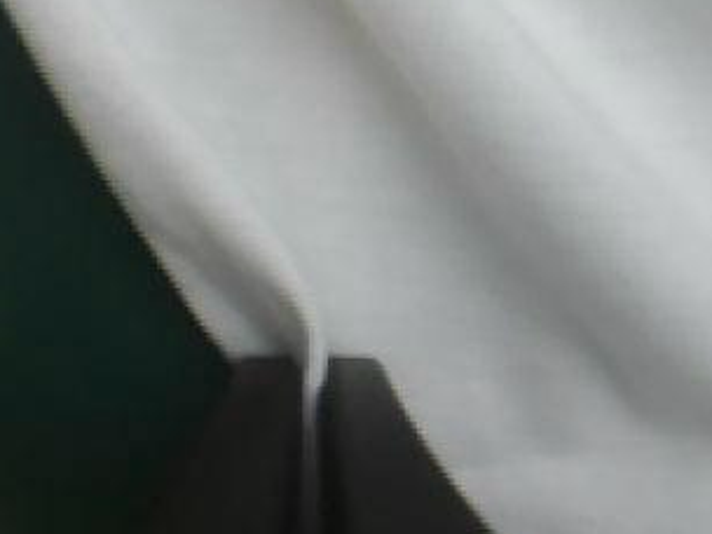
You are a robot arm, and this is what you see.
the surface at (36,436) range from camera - 12 centimetres
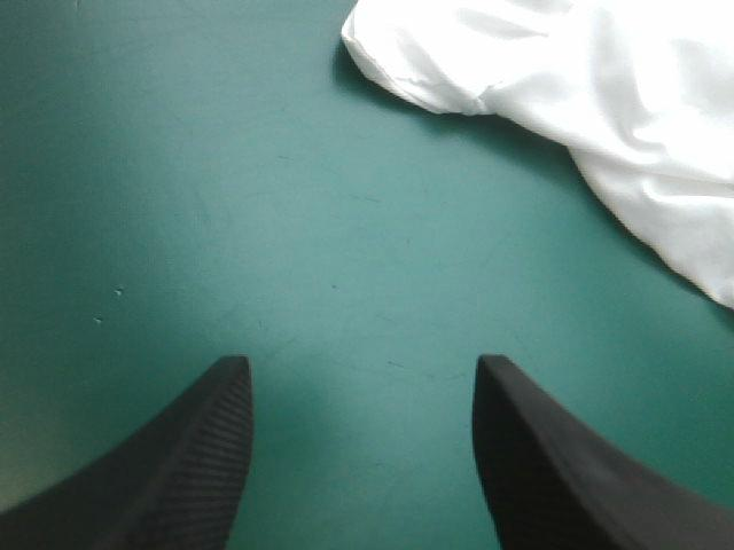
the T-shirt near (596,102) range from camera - 27 centimetres
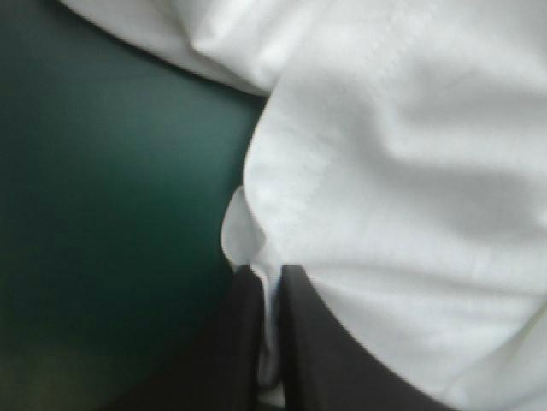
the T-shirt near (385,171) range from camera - 13 centimetres
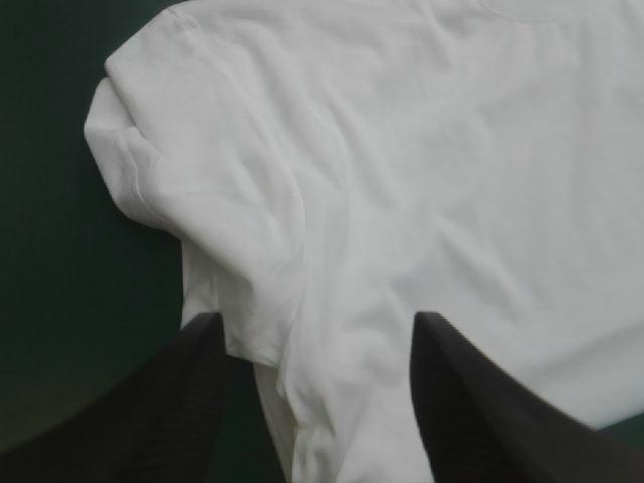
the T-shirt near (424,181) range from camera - 29 centimetres
